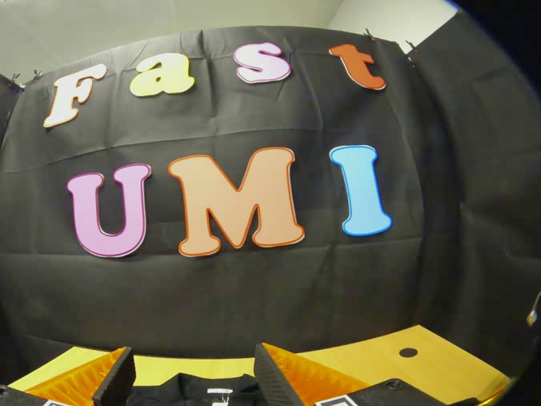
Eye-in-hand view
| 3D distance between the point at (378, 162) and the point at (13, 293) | 131.0 centimeters |
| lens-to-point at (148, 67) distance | 71.0 centimeters |
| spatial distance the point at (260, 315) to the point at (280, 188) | 38.0 centimeters |
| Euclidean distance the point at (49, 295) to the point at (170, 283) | 43.8 centimeters |
